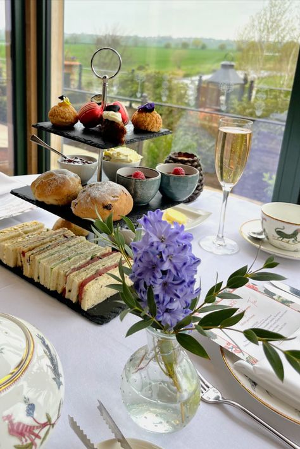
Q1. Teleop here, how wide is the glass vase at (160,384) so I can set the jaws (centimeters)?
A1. 8.1

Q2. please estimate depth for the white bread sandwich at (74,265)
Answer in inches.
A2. 35.6

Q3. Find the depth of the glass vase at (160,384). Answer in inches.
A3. 27.1

